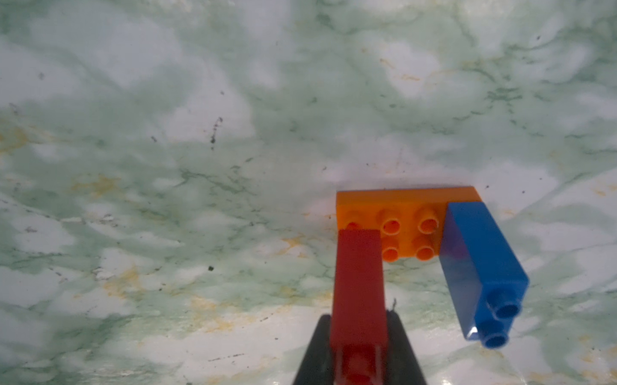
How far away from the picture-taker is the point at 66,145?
129mm

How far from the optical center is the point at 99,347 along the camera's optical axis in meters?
0.214

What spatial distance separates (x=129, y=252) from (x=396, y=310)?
0.489 ft

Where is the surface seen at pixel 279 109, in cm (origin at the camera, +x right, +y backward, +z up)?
(-1.0, -11.1, 3.0)

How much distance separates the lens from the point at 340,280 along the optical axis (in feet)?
0.292

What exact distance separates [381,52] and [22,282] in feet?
0.710

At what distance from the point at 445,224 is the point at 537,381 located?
0.646 feet

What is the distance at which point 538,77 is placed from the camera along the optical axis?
3.68 inches

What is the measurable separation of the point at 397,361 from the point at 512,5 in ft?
0.351

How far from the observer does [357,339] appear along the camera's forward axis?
0.252 ft

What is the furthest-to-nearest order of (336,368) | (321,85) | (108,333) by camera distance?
(108,333)
(321,85)
(336,368)

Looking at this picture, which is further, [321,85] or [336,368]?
[321,85]

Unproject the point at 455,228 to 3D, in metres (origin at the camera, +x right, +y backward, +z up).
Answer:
(0.058, -0.107, -0.013)

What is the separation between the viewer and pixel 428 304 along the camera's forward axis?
169mm

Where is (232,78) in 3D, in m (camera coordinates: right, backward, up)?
(-0.027, -0.106, 0.039)

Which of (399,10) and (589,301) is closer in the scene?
(399,10)

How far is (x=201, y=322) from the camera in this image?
7.60 inches

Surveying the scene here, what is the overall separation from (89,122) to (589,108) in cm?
19.7

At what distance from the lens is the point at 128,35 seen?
102 mm

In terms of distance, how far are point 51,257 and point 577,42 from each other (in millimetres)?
251

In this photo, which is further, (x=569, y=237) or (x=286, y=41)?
(x=569, y=237)

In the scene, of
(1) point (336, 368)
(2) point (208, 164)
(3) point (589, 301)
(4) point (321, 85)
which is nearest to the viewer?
(1) point (336, 368)

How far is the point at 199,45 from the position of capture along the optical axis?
0.101 meters
